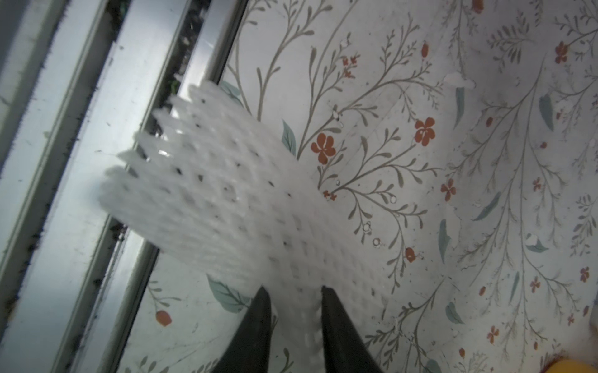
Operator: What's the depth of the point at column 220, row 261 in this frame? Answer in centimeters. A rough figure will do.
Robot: 10
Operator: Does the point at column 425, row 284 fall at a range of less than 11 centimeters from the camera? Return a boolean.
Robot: false
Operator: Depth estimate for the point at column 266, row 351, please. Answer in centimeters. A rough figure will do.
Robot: 8
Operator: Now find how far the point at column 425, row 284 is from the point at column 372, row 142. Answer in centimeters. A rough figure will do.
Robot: 11
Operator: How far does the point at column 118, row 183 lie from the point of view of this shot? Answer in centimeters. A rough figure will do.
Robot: 10
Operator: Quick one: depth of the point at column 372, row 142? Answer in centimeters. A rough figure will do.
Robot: 14
